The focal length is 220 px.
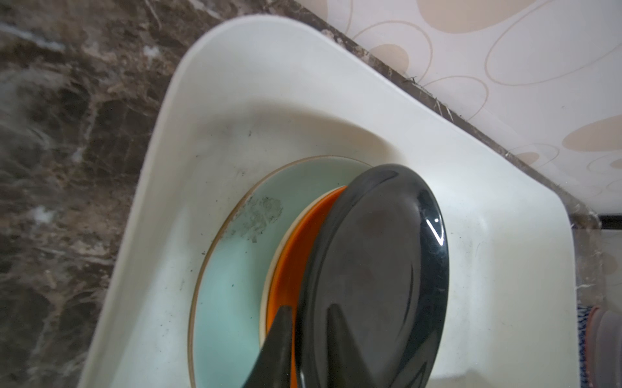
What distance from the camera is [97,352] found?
0.061 metres

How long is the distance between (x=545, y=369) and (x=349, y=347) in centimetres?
29.2

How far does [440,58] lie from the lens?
24.0 centimetres

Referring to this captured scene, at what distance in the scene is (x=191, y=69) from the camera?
0.262 feet

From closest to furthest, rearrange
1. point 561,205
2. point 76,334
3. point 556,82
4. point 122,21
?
point 76,334 → point 122,21 → point 561,205 → point 556,82

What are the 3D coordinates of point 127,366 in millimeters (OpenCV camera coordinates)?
(-101, 90, 121)

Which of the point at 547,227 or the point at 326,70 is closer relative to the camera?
the point at 326,70

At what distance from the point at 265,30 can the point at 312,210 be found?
0.086 m

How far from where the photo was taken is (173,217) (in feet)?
0.447

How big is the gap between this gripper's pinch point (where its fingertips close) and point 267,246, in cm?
6.8

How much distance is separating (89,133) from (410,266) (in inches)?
8.50

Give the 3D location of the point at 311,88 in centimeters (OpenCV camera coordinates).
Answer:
(0.2, -6.0, 13.4)

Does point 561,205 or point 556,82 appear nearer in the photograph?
point 561,205

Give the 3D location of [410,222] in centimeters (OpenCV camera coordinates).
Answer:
(7.3, 1.9, 15.7)

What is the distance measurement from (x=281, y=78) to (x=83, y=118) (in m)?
0.114

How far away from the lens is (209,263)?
0.121 meters

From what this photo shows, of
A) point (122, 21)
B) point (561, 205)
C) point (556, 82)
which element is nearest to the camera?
point (122, 21)

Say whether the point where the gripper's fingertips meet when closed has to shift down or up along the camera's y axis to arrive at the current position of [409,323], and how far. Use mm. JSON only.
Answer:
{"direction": "down", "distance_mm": 35}

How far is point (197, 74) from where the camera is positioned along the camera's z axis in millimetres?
87

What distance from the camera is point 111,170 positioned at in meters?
0.126

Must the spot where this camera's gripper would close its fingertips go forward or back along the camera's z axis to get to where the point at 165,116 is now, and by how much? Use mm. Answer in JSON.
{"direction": "back", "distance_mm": 22}

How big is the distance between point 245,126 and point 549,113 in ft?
1.279

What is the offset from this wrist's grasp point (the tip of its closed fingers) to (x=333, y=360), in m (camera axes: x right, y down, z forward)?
(0.008, -0.003, -0.027)

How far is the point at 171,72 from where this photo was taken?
0.144 metres

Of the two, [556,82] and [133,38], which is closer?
[133,38]

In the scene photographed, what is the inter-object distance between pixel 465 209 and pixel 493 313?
0.120m

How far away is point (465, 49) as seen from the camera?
0.746 ft
